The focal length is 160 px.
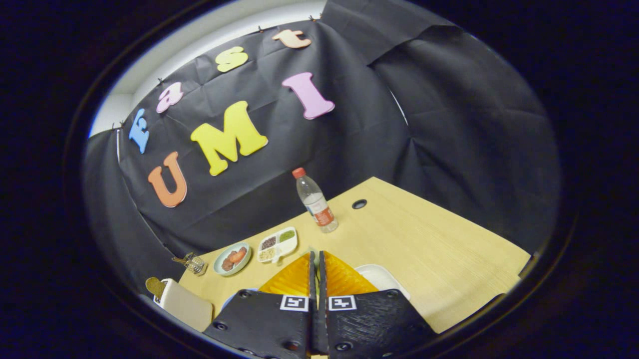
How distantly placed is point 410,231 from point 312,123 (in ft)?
2.24

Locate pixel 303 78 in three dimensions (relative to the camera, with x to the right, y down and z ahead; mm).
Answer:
(-111, -630, 664)

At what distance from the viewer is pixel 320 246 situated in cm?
43.6

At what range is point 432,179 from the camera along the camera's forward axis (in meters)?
0.82

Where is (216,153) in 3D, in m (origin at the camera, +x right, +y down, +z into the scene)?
(-0.547, -0.168, 0.673)

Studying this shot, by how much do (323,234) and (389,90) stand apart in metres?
0.91

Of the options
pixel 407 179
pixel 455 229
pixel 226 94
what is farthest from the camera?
pixel 407 179

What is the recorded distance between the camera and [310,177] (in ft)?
2.65

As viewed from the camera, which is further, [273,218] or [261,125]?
[273,218]

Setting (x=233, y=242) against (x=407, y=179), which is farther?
(x=407, y=179)

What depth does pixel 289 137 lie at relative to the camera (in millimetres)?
740

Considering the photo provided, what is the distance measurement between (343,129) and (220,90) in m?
0.74

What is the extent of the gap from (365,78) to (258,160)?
79.0 cm

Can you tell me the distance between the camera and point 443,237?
0.858 feet

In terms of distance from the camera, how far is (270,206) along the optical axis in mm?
786

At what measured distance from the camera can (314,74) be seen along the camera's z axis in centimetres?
66.6

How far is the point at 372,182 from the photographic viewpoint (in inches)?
28.92
